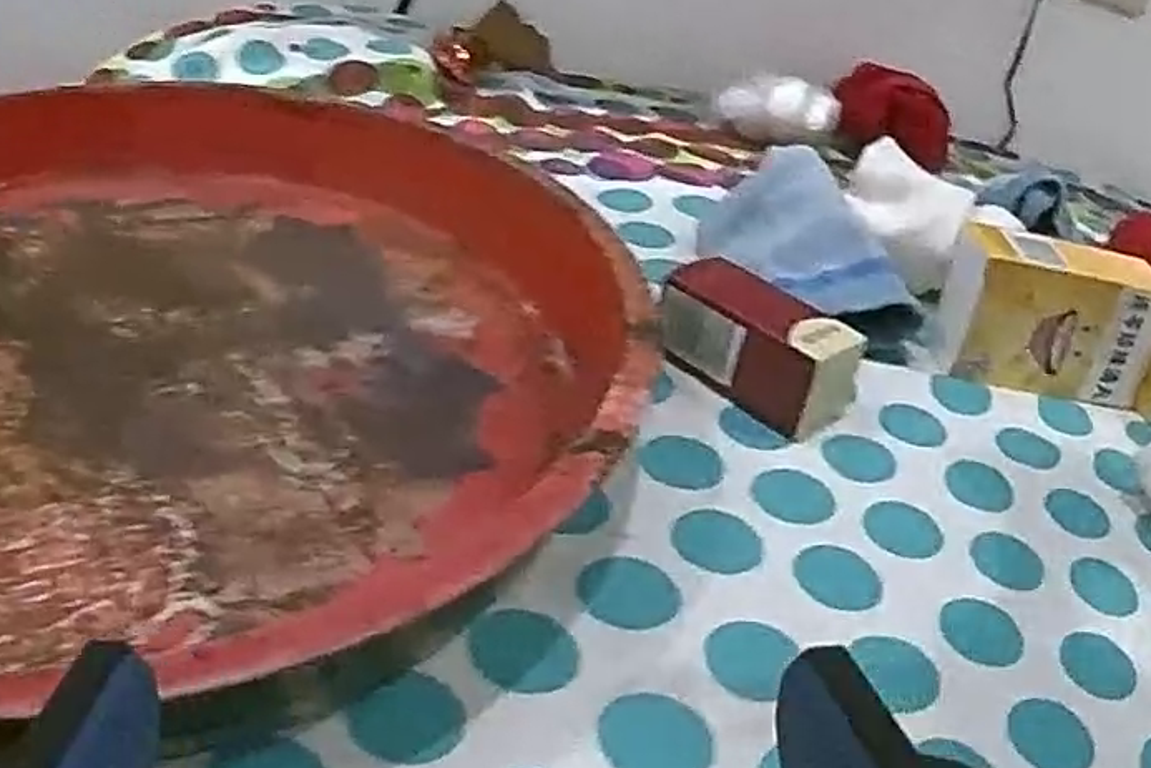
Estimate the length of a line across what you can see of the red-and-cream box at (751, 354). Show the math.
True size ≈ 3.8 cm
Opposite edges: (727, 399), (786, 293)
Size in the image = √((786 − 727)² + (399 − 293)²) = 121 px
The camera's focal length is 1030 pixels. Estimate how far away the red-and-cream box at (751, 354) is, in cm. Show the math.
Distance = focal length × true size / size in the image = 1030 × 3.8 / 121 = 32.3 cm
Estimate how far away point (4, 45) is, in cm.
64.6
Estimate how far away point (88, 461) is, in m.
0.26
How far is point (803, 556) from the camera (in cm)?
25.4
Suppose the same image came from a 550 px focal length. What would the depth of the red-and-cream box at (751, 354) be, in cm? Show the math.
Distance = focal length × true size / size in the image = 550 × 3.8 / 121 = 17.3 cm
